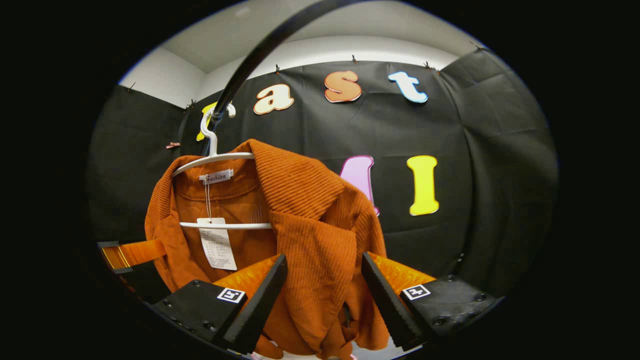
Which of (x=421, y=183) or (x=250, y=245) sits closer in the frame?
(x=250, y=245)

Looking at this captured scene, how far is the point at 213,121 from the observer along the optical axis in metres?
0.180

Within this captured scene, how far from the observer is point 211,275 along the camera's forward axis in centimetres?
16.3

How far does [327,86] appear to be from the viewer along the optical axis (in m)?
0.697

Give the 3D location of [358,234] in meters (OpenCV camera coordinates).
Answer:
(0.037, 0.057, 0.150)

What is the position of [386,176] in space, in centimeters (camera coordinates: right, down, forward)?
(27.4, -3.7, 63.0)

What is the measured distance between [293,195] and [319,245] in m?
0.056

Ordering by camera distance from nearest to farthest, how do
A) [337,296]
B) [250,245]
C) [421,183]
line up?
[337,296] < [250,245] < [421,183]

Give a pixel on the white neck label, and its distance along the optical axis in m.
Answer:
(216,176), 0.177 m

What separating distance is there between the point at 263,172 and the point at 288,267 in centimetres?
10.3

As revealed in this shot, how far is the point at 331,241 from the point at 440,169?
736mm

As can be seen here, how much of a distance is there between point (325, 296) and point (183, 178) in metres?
0.249

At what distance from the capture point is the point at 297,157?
164mm

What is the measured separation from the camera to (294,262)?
12.9 centimetres

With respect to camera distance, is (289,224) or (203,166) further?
(203,166)

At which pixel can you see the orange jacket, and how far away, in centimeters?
[300,225], 13.5 centimeters

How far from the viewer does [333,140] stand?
0.672m

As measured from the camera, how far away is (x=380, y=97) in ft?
2.168

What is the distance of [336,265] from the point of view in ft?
0.413
